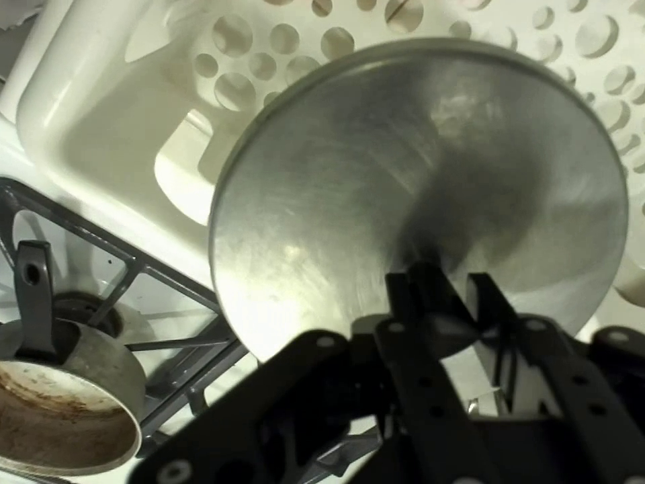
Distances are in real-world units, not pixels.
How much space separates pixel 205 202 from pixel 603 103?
25.6cm

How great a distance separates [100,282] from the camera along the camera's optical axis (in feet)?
1.460

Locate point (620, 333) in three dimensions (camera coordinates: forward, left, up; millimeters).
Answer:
(116, -73, -22)

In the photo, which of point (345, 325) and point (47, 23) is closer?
point (345, 325)

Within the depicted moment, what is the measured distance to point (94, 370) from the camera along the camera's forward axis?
40.4 cm

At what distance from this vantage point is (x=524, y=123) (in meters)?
0.141

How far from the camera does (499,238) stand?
0.517 feet

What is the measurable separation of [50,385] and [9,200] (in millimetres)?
195

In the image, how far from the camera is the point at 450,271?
0.164 metres

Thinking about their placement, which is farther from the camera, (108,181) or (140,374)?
(140,374)

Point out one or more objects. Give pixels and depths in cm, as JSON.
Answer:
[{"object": "pot", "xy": [37, 411], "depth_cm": 50.1}]

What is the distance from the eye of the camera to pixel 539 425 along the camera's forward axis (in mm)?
91

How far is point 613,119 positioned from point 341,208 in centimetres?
25.3

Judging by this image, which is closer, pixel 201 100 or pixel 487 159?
pixel 487 159

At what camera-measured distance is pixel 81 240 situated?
413 millimetres

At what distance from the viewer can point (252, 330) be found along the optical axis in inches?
7.13

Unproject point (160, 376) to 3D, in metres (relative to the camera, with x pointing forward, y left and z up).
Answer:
(0.504, 0.161, -0.135)

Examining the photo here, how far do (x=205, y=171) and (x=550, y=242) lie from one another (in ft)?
0.634
